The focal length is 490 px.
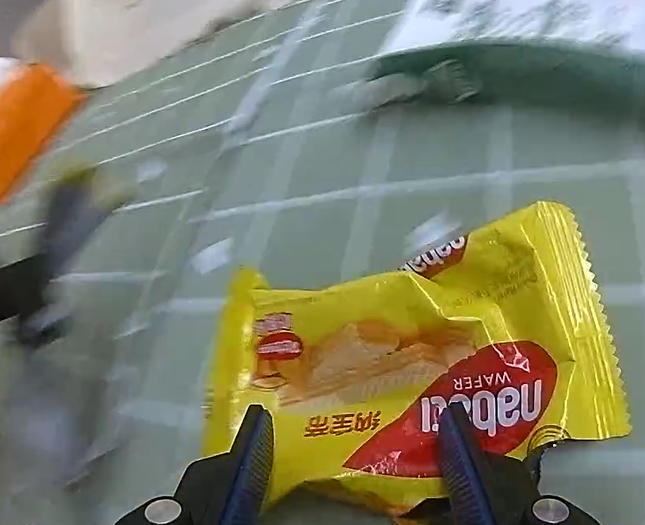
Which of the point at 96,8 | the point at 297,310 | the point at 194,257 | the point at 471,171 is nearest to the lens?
the point at 297,310

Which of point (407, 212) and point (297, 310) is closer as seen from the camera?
point (297, 310)

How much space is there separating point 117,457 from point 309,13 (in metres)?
0.30

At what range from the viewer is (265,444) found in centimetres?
11.1

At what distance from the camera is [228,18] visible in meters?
0.37

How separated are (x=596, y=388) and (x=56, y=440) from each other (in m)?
0.22

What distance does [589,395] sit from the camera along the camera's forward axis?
4.04 inches

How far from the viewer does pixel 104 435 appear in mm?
184

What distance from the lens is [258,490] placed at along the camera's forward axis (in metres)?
0.10

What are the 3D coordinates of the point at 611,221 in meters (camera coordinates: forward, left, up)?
(0.132, -0.089, 0.014)

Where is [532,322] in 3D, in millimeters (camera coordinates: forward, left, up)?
(116, -53, -15)

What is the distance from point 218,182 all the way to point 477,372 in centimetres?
17.0

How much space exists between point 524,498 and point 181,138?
0.903ft

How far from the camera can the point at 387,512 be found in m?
0.12

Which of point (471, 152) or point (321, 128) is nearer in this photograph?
point (471, 152)

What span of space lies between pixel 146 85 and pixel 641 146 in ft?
1.25

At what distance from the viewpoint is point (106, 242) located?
0.882ft

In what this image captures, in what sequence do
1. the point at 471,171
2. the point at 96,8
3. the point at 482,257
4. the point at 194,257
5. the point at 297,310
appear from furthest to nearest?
the point at 96,8 > the point at 194,257 > the point at 471,171 > the point at 297,310 > the point at 482,257

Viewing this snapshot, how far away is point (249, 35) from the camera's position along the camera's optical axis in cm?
33.9

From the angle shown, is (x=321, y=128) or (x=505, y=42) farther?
(x=321, y=128)

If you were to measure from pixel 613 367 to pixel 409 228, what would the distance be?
0.09m

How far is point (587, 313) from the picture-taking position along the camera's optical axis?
111 mm

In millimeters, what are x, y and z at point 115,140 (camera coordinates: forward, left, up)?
(352, 163, 97)
